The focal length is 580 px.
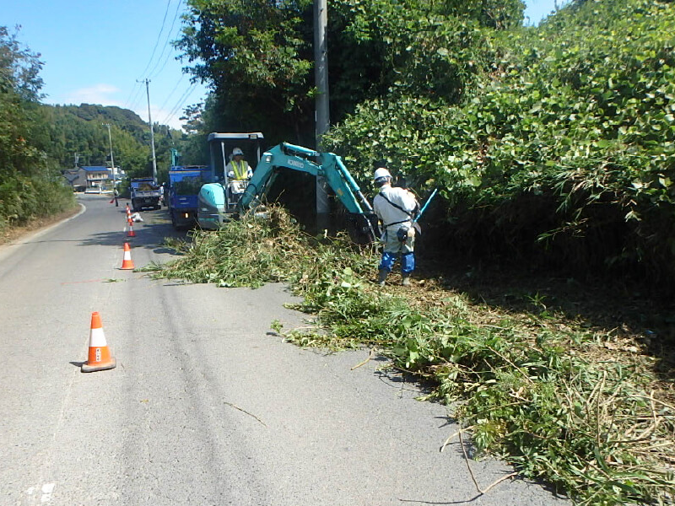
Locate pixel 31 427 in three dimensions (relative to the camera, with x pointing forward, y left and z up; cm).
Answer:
(409, 221, -127)

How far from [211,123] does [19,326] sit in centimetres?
2185

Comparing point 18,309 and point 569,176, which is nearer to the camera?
point 569,176

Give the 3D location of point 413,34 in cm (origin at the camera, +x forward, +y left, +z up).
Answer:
(1231, -158, 460)

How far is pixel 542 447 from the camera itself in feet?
12.1

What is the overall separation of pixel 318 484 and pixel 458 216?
594 centimetres

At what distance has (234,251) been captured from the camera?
10.6m

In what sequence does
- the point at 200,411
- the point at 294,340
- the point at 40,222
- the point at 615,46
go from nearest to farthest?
the point at 200,411, the point at 294,340, the point at 615,46, the point at 40,222

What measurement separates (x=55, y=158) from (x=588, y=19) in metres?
26.5

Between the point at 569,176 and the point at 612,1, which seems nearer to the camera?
the point at 569,176

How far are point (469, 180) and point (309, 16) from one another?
26.9 ft

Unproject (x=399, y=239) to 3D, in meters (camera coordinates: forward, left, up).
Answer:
(8.29, -0.87, 0.20)

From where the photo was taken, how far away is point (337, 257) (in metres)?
9.49

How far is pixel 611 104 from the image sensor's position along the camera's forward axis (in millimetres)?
8192

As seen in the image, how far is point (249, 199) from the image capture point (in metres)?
11.9

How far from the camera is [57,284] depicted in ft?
32.1

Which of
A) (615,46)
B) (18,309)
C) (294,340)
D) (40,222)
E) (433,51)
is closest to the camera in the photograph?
(294,340)

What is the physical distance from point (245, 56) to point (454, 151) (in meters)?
6.41

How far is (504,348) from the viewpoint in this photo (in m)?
5.04

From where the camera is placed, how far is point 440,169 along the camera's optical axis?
8.43 m

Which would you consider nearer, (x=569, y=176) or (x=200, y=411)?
(x=200, y=411)

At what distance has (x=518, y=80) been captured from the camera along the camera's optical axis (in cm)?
1035

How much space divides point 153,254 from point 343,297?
788 centimetres
